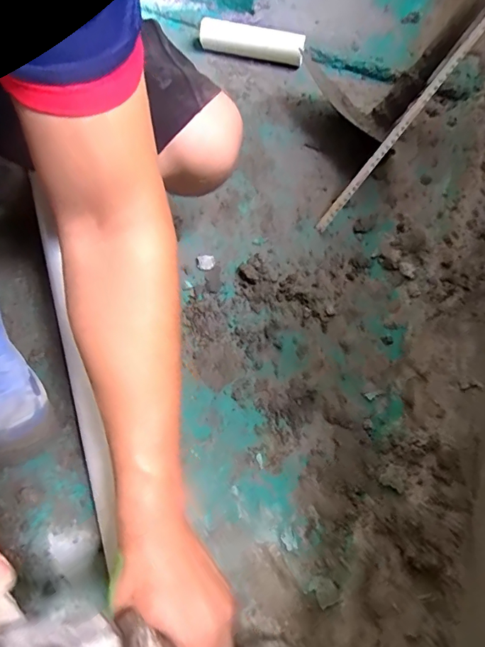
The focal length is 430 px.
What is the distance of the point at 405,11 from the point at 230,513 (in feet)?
3.381

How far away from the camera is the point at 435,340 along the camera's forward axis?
23.17 inches

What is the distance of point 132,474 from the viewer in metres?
0.318

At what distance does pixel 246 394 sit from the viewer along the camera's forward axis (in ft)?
1.846

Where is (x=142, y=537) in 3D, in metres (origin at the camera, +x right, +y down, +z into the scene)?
(-0.073, 0.155, 0.315)

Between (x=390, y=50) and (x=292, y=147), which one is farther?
(x=390, y=50)

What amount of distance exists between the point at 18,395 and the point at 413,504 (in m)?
0.461

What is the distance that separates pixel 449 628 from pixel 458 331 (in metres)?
0.345

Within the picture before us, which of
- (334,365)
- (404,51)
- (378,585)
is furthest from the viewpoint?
(404,51)

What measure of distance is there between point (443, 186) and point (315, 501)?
0.534 meters

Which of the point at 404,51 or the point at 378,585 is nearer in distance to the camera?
the point at 378,585

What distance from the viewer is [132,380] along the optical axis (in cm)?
31.1

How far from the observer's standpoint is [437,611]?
17.19 inches

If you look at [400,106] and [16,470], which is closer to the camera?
[16,470]

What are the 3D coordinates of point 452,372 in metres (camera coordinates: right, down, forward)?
(0.274, 0.063, 0.568)

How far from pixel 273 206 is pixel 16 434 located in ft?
1.561

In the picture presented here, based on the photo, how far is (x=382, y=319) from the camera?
0.611 m

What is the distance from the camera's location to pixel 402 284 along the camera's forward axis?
632mm

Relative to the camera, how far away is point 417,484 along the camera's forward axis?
19.50 inches

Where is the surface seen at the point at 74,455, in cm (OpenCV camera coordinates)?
(-20.3, 15.9, 52.6)

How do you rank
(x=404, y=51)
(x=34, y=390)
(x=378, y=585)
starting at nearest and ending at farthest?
(x=378, y=585) < (x=34, y=390) < (x=404, y=51)

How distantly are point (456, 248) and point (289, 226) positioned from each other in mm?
251

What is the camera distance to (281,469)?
1.713 feet
